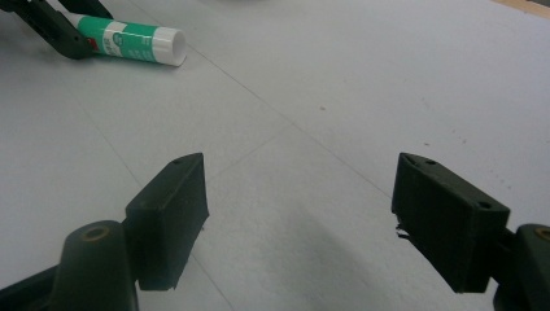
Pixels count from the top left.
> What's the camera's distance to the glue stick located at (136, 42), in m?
0.198 m or so.
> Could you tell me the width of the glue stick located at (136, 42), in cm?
It's about 2.3 cm across.
